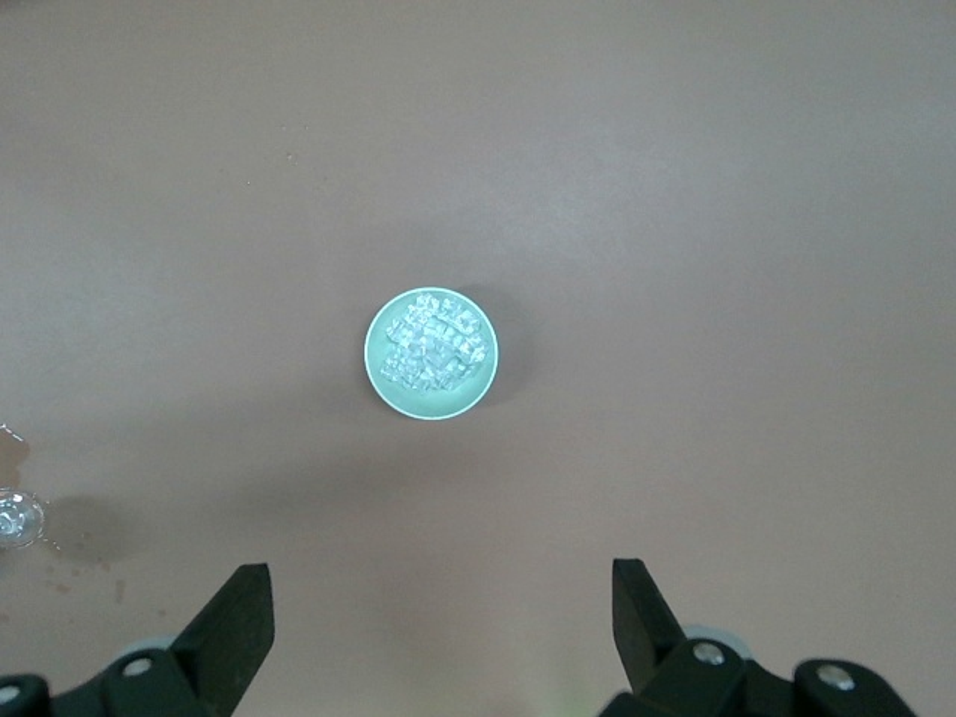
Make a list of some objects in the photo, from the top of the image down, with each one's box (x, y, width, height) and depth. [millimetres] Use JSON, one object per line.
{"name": "mint green bowl", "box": [364, 287, 135, 133], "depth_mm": 610}
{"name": "clear glass", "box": [0, 488, 46, 60], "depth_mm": 659}

